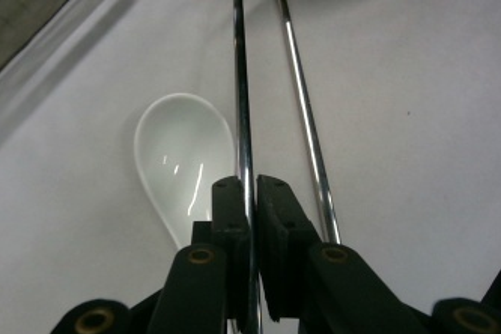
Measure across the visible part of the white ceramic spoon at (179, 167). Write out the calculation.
Real size ≈ 4.4 cm
Edges: (144, 187), (232, 138)
Apparent size = √((232 − 144)² + (187 − 138)²) = 101 px
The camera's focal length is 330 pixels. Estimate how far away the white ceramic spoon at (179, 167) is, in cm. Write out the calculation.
Distance = focal length × real size / apparent size = 330 × 4.4 / 101 = 14.4 cm
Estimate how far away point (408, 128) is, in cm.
16.1
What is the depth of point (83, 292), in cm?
14.7
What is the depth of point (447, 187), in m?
0.16
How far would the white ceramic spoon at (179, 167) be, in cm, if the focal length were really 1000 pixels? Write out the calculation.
Distance = focal length × real size / apparent size = 1000 × 4.4 / 101 = 43.6 cm
